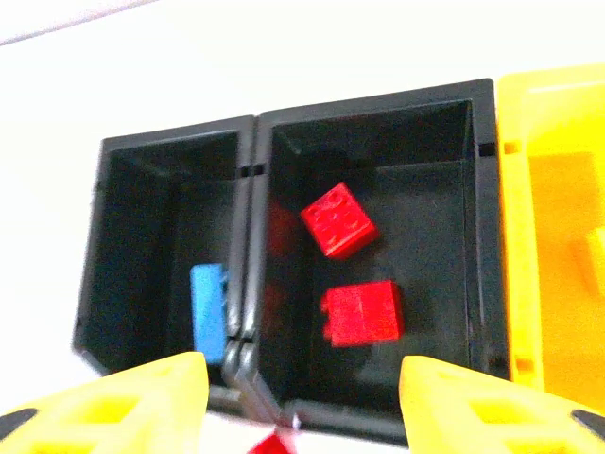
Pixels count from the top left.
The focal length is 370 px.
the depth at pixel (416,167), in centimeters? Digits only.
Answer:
24.8
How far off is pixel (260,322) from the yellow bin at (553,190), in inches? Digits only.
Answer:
7.3
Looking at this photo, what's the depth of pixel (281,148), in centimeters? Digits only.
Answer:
21.5
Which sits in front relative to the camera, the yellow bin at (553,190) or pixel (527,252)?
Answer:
pixel (527,252)
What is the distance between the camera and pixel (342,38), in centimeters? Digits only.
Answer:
29.1
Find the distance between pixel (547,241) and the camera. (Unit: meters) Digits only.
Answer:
0.212
